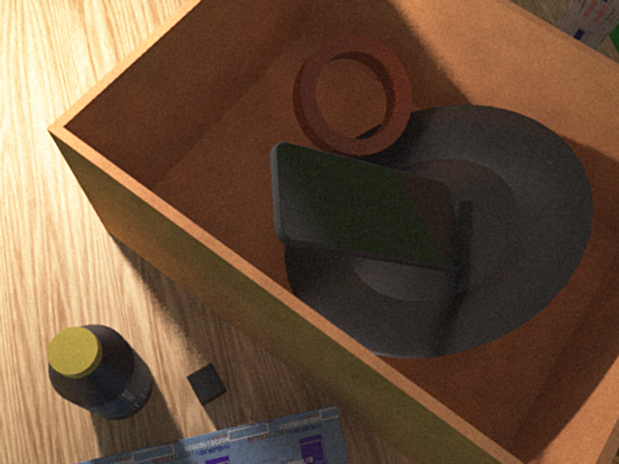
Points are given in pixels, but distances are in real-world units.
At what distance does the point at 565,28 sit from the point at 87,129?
1.683 ft

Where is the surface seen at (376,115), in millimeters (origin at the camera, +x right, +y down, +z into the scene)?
(68, -118, 631)

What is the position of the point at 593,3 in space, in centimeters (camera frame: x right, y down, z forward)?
(28.5, -23.0, 62.3)

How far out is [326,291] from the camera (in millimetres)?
497

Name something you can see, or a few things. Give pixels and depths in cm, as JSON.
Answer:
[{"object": "phone", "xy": [362, 210], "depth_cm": 43.5}, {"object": "bottle", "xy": [99, 371], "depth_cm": 40.1}, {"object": "block", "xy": [206, 384], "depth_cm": 49.8}]

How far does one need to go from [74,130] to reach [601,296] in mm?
452

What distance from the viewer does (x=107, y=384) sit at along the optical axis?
410mm

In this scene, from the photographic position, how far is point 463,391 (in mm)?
528

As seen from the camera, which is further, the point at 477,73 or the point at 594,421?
the point at 477,73

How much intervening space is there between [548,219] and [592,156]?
0.12m

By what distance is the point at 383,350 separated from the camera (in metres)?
0.44

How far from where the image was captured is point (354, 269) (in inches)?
20.05

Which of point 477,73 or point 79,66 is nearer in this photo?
point 477,73

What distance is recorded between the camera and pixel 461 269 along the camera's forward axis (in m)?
0.47

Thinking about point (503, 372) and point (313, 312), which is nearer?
point (313, 312)

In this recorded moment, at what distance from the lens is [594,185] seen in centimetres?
56.7

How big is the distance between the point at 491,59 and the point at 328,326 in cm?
29.5

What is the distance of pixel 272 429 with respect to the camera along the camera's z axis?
0.47 metres
